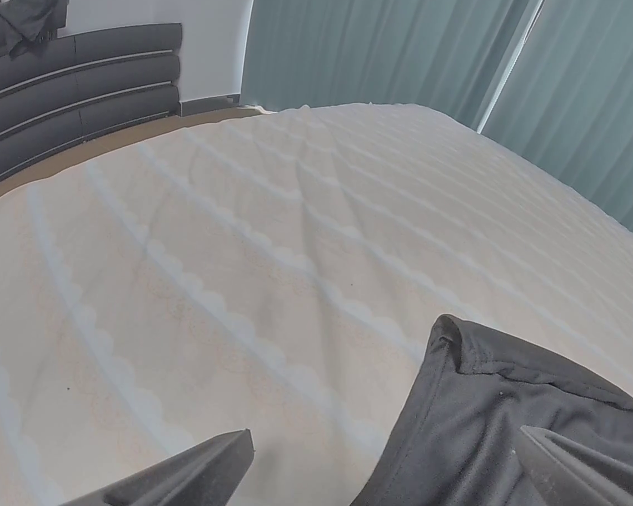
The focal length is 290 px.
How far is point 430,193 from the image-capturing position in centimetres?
41.7

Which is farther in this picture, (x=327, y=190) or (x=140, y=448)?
(x=327, y=190)

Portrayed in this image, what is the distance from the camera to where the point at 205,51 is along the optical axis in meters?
1.588

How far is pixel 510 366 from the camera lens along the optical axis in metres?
0.172

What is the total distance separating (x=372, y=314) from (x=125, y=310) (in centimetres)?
18.3

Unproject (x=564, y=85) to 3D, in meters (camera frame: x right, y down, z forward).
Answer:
(1.011, -0.785, 0.872)

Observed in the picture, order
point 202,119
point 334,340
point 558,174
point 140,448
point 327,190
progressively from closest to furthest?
point 140,448, point 334,340, point 327,190, point 558,174, point 202,119

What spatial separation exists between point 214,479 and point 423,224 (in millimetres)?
330

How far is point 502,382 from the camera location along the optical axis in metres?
0.167

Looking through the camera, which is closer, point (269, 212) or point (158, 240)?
point (158, 240)

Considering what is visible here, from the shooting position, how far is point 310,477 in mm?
125

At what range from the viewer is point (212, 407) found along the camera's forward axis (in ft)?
0.490

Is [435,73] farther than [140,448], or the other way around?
[435,73]

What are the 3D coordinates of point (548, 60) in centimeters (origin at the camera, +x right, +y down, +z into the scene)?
(92.7, -88.8, 86.9)

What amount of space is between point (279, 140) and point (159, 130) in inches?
57.99

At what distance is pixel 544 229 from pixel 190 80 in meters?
1.986

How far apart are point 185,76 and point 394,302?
1965mm

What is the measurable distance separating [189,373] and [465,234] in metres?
0.337

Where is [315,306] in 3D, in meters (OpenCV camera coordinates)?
(-0.001, 0.040, 0.216)

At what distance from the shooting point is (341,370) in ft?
0.585

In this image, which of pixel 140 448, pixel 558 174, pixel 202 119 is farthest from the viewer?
pixel 202 119

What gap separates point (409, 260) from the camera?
0.279 meters

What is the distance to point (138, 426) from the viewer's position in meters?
0.134
